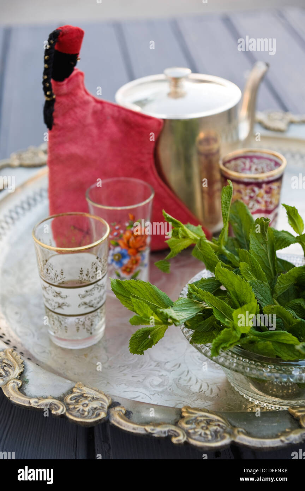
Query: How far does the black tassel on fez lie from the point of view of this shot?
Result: approximately 70.9 centimeters
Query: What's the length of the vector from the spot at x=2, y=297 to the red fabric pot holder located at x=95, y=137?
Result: approximately 16.3 centimeters
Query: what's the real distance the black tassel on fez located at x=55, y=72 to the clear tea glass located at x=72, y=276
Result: approximately 18.0 centimeters
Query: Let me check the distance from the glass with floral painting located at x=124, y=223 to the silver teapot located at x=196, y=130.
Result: approximately 10.7 centimeters
